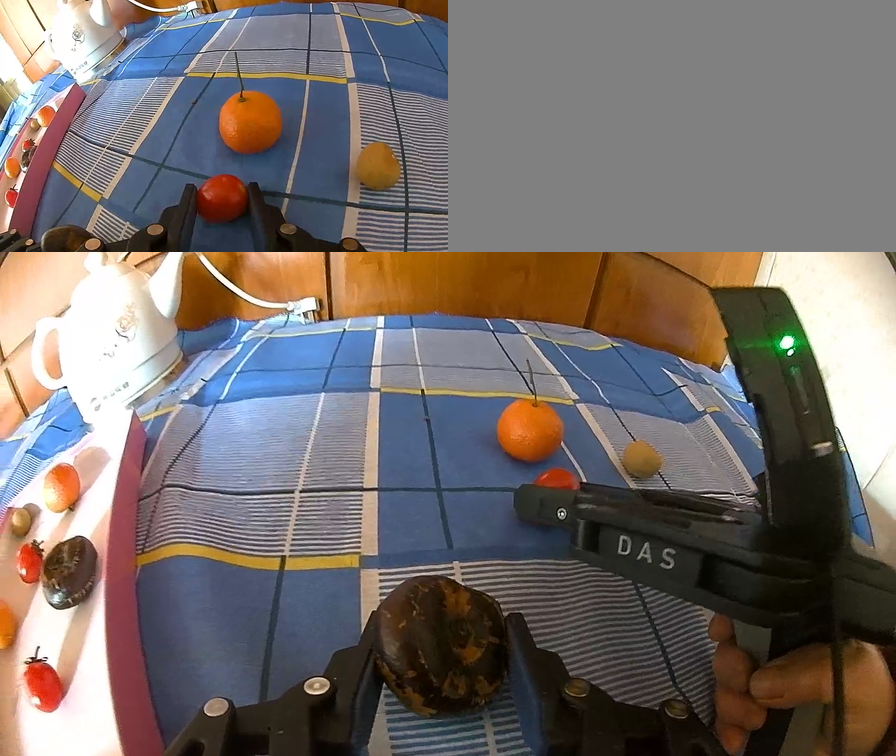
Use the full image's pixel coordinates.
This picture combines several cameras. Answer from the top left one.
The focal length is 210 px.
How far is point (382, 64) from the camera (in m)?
0.153
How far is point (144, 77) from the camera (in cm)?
25.6
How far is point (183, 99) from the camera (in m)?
0.202
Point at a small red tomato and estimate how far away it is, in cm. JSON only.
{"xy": [222, 196], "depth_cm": 10.2}
